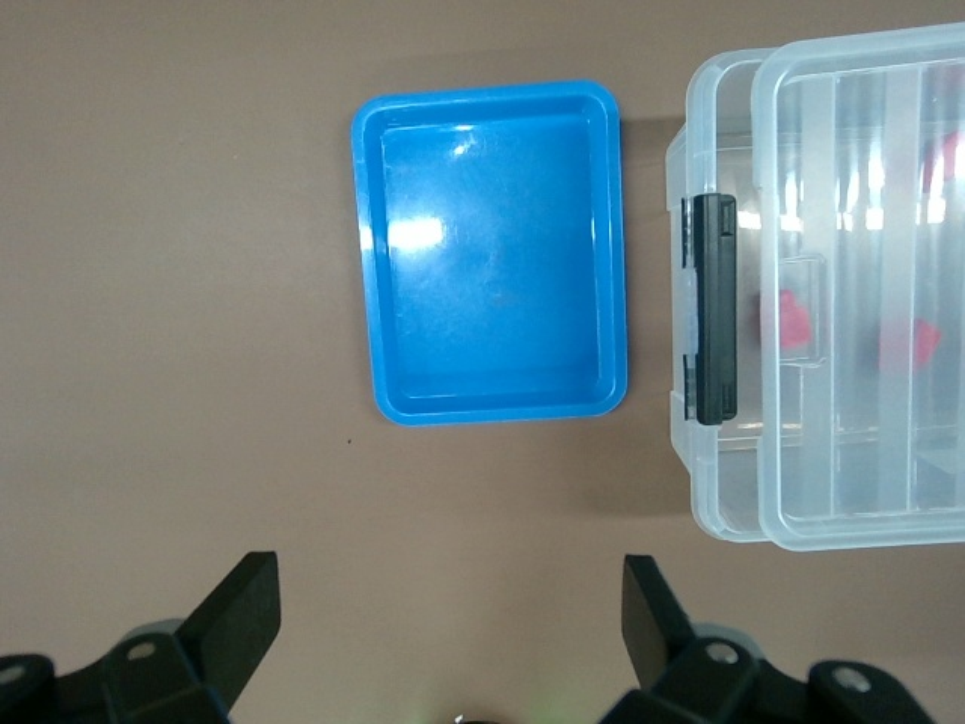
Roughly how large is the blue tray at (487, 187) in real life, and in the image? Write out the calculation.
Physical size ~ 33.1 cm
Edges: (482, 90), (506, 419)
Apparent size = sqrt((506 - 482)**2 + (419 - 90)**2) = 330 px
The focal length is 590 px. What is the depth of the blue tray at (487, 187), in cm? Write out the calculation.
Depth = focal length * physical size / apparent size = 590 * 33.1 / 330 = 59.2 cm
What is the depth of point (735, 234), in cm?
45.0
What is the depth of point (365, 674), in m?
0.697
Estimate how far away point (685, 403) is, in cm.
48.1
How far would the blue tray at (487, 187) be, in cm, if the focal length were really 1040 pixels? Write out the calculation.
Depth = focal length * physical size / apparent size = 1040 * 33.1 / 330 = 104.3 cm
